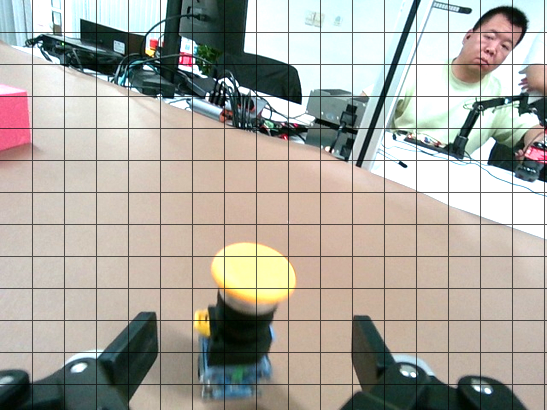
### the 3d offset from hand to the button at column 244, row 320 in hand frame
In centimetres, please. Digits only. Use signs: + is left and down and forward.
[+0.4, -1.6, -2.0]

